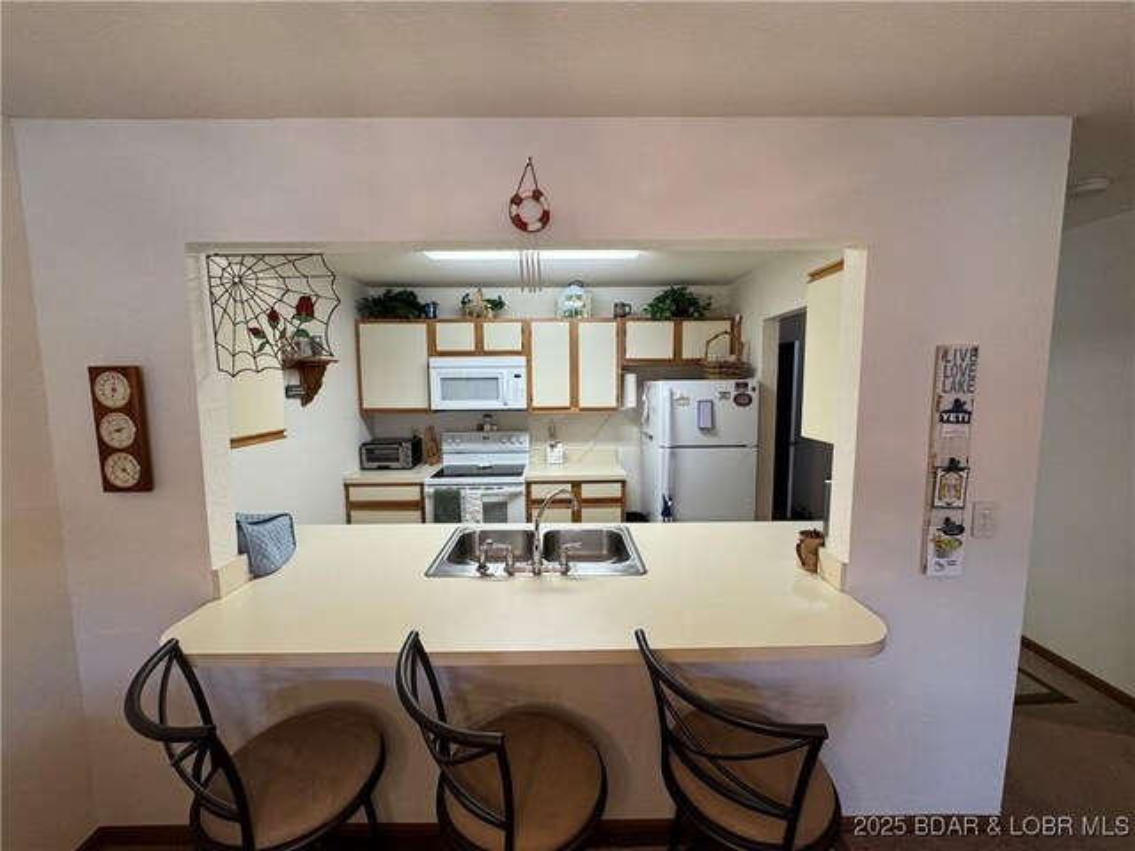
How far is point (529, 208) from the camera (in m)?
1.29
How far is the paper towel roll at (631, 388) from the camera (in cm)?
350.4
